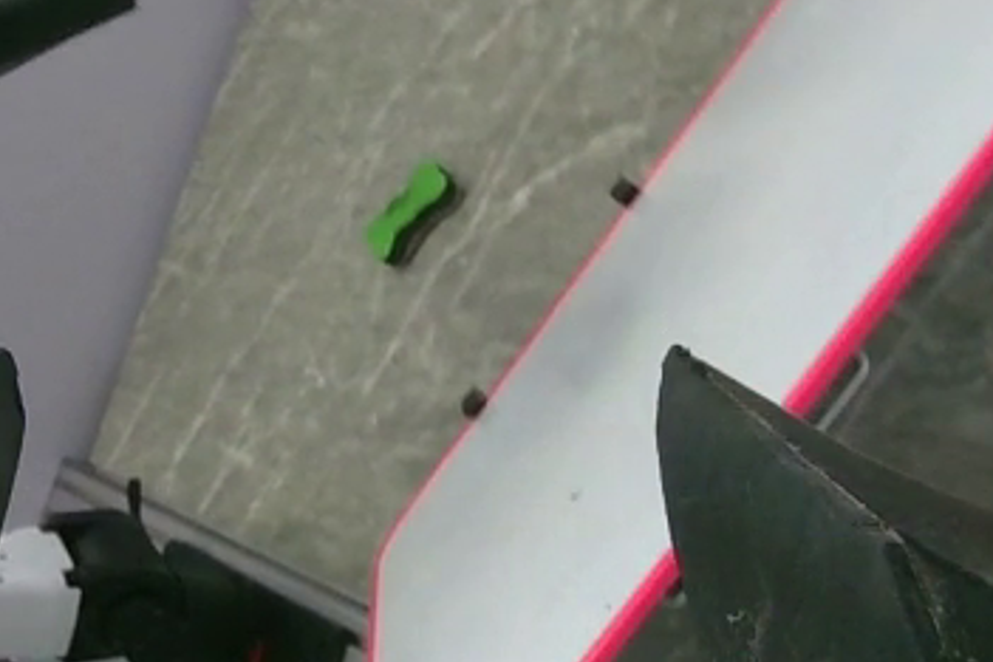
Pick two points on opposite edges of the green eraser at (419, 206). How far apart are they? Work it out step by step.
True span ≈ 7.7 cm
Edges: (376, 258), (449, 171)
Span in pixels = √((449 - 376)² + (258 - 171)²) = 114 px
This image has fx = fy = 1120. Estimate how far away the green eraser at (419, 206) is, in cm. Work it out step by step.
Distance from the camera = focal length · true span / span in pixels = 1120 · 7.7 / 114 = 75.6 cm
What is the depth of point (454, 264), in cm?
72.3
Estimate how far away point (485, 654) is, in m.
0.410
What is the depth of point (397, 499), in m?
0.688
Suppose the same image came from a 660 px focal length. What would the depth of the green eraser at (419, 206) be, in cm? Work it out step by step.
Distance from the camera = focal length · true span / span in pixels = 660 · 7.7 / 114 = 44.6 cm
